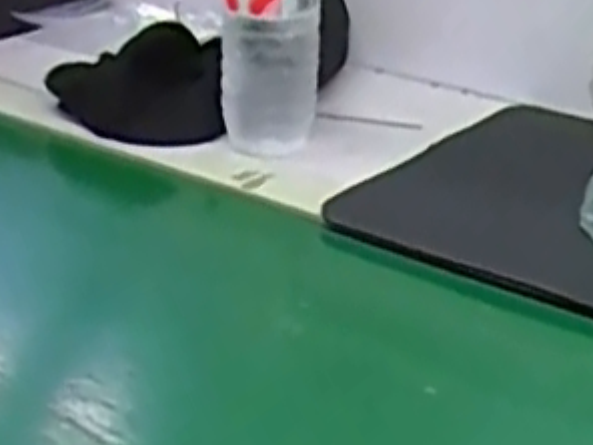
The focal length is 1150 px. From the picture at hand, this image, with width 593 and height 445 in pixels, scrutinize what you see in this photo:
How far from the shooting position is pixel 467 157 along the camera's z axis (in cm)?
93.3

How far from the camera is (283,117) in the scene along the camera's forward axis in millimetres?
873

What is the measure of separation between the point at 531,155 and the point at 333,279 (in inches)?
10.07

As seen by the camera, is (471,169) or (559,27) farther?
(559,27)

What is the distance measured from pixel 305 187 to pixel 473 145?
8.25 inches

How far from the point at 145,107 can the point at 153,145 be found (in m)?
0.037

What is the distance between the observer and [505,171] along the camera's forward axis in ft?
3.137

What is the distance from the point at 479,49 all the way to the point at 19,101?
18.61 inches

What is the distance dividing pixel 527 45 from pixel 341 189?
1.493 ft

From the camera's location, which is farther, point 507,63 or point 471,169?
point 507,63

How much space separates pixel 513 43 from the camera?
1.175 m

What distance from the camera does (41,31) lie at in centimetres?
116.4

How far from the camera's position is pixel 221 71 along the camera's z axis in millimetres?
891

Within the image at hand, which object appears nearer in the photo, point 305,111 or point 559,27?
point 305,111

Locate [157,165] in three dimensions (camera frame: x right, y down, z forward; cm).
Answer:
(-10.9, -4.5, 89.6)

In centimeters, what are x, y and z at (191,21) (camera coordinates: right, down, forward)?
(-9.6, -18.4, 104.5)

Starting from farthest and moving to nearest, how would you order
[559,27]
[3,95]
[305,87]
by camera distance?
1. [559,27]
2. [3,95]
3. [305,87]

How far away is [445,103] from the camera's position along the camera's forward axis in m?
1.065

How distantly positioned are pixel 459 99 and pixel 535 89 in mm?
168

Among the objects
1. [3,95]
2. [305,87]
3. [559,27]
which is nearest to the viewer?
[305,87]

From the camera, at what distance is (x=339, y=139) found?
94.0cm

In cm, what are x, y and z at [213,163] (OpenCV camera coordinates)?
(-6.5, -4.6, 89.5)

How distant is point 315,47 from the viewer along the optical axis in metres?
0.878
